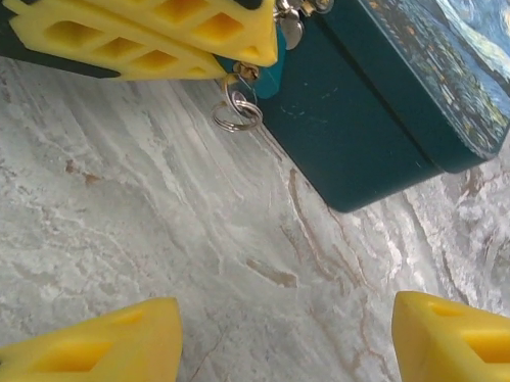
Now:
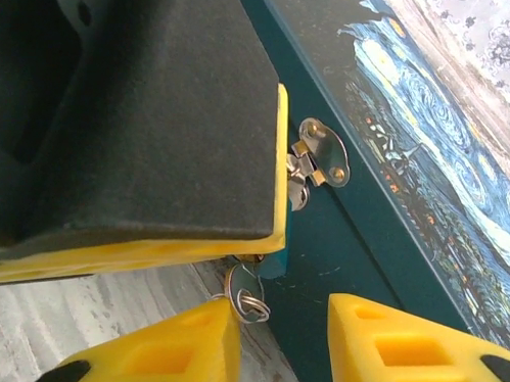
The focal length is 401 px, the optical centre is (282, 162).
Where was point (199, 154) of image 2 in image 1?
moved
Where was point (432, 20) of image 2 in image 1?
out of view
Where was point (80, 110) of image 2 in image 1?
moved
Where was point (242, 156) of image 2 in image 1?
moved
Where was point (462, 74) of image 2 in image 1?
out of view
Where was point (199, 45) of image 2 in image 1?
out of view
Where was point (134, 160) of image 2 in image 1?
moved
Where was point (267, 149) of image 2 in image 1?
moved
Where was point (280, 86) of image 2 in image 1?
out of view
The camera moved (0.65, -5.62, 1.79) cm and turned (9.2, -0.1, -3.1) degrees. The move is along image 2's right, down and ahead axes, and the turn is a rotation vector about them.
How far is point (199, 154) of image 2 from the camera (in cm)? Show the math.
Same point in image 1: it moved, so can't triangulate
Depth by eye ≈ 5.2 cm
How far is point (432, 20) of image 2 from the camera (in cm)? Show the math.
Same point in image 1: out of view, so can't triangulate
Depth by eye ≈ 47.2 cm
